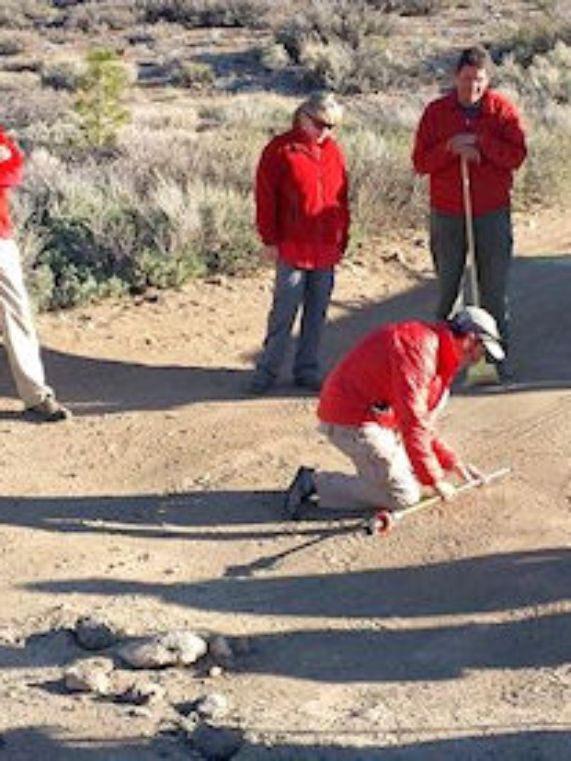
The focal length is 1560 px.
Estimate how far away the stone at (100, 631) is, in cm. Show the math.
Opposite edges: (70, 630), (123, 640)
Real size ≈ 21.0 cm
Apparent size = √((123 - 70)² + (640 - 630)²) = 54 px
Distance from the camera = focal length × real size / apparent size = 1560 × 21.0 / 54 = 606.7 cm
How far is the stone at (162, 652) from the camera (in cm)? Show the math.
Opposite edges: (116, 654), (208, 645)
Real size ≈ 35.3 cm
Apparent size = √((208 - 116)² + (654 - 645)²) = 92 px
Distance from the camera = focal length × real size / apparent size = 1560 × 35.3 / 92 = 598.6 cm
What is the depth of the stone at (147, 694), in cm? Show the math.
Opposite edges: (122, 693), (167, 693)
Real size ≈ 16.1 cm
Apparent size = 167 - 122 = 45 px
Distance from the camera = focal length × real size / apparent size = 1560 × 16.1 / 45 = 558.1 cm
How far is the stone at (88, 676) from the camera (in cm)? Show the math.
Opposite edges: (62, 675), (112, 675)
Real size ≈ 18.4 cm
Apparent size = 112 - 62 = 50 px
Distance from the camera = focal length × real size / apparent size = 1560 × 18.4 / 50 = 574.1 cm
